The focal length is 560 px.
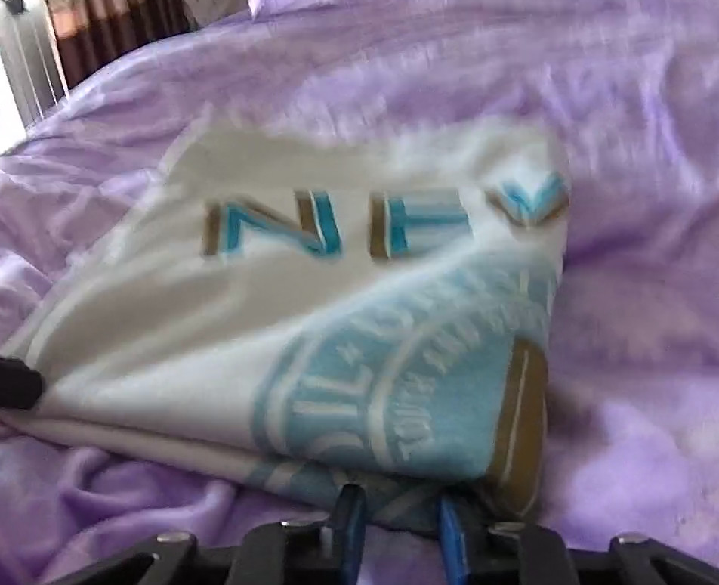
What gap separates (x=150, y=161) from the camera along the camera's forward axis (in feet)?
1.565

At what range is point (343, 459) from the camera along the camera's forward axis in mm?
165

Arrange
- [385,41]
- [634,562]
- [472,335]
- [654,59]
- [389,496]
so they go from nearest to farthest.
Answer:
1. [634,562]
2. [389,496]
3. [472,335]
4. [654,59]
5. [385,41]

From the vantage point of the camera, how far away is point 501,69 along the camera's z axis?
1.857 feet

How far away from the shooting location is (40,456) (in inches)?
7.28

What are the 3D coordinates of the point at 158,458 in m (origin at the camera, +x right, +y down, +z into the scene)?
(-0.071, 0.056, 0.183)

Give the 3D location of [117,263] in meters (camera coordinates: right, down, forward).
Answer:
(-0.119, -0.017, 0.260)

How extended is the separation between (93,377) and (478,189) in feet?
0.771

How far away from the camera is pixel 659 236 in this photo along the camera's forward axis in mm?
305

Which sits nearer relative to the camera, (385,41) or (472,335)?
(472,335)

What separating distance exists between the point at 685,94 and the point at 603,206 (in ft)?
0.901

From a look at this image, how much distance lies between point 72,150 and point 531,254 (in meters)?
0.450

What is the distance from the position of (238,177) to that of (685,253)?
27.3cm

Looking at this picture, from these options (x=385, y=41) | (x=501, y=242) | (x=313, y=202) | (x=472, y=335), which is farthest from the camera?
(x=385, y=41)

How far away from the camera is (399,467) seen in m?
0.158

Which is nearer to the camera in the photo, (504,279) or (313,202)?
(504,279)

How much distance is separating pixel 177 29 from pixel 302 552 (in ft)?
7.210

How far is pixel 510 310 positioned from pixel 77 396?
0.170 metres

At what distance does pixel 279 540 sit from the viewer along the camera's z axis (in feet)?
0.280

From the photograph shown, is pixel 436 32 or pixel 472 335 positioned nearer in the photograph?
pixel 472 335

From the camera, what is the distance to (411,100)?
0.513 m

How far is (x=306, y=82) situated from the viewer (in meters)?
0.588

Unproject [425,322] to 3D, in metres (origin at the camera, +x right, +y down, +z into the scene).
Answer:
(0.023, 0.010, 0.199)
